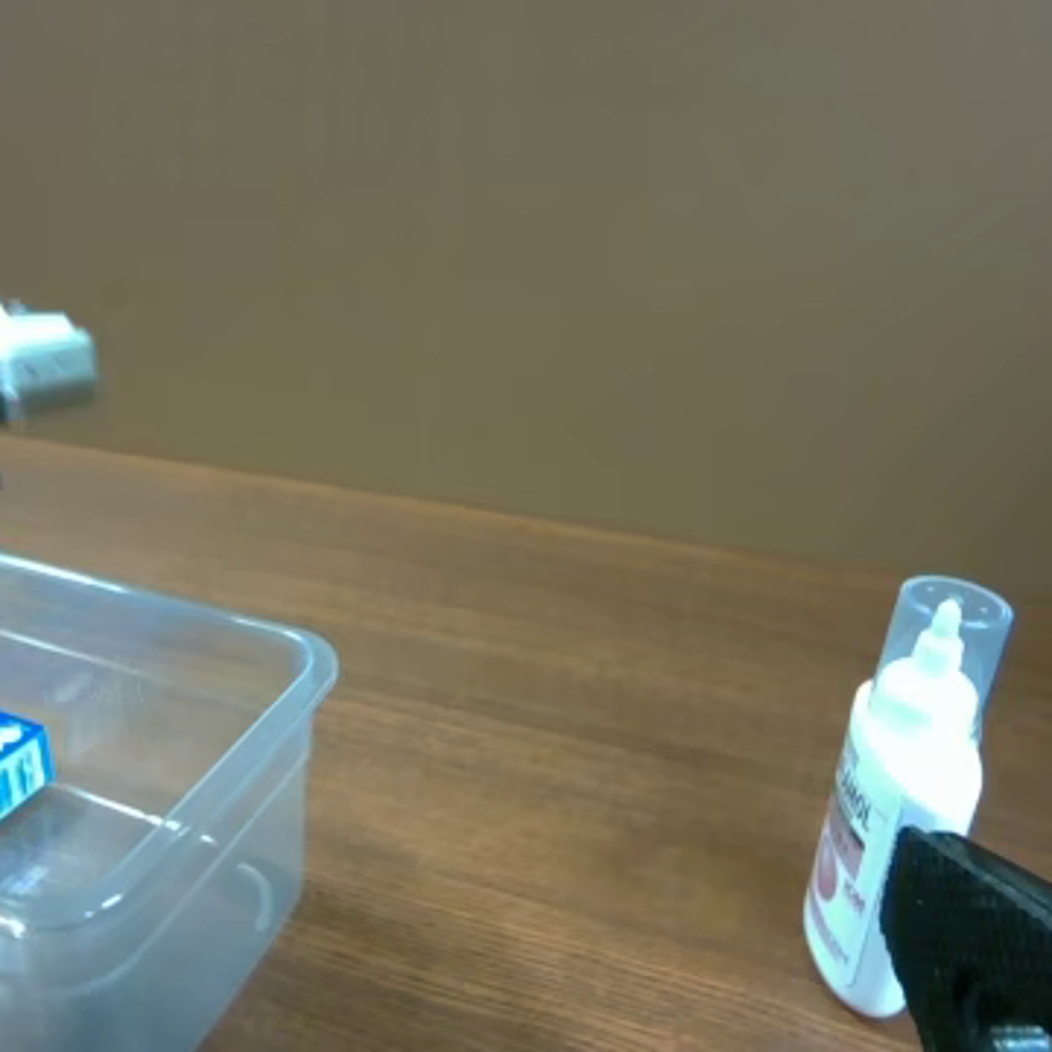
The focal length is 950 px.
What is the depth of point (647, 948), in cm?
32.2
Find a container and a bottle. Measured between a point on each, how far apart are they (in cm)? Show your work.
Container: pixel (144, 863), depth ≈ 21.8 cm
Bottle: pixel (910, 775), depth ≈ 26.6 cm
Gap across the image ≈ 20.0 cm
Depth gap = 26.6 − 21.8 = 4.8 cm
Total distance = √(gap across the image² + depth gap²) = √(20.0² + 4.8²) = 20.6 cm
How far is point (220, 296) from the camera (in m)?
0.659
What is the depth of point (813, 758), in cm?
42.4
